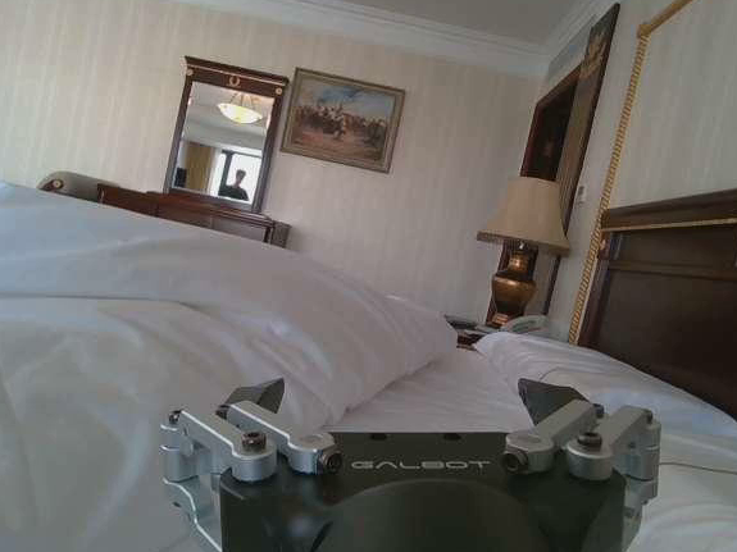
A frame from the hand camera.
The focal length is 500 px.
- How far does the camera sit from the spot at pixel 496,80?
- 3.54 m
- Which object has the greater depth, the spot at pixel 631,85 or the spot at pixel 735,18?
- the spot at pixel 631,85
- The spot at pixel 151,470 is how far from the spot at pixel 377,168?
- 3.34 m
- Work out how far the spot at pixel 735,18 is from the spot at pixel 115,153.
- 3.67 m
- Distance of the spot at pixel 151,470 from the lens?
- 0.40 m
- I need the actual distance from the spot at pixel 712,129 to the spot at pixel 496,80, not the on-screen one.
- 2.33 m
